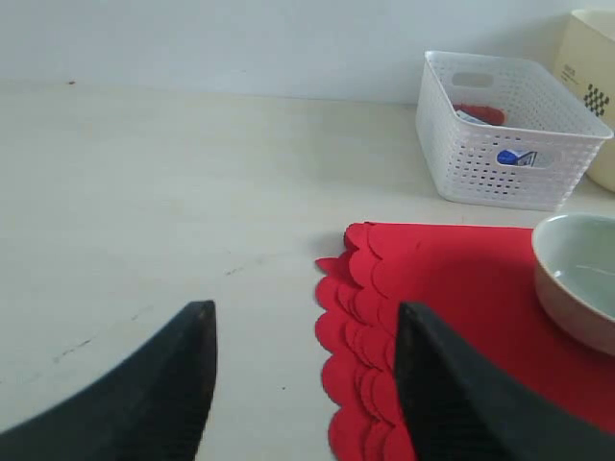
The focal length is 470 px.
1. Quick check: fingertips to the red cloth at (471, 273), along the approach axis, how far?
approximately 245 mm
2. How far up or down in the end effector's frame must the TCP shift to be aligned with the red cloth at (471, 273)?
113 mm down
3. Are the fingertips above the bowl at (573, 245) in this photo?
no
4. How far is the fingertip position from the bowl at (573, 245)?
approximately 337 mm
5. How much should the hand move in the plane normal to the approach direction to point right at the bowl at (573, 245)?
212 mm right; 89 mm down
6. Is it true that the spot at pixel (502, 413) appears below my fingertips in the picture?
yes
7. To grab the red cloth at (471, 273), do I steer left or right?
right
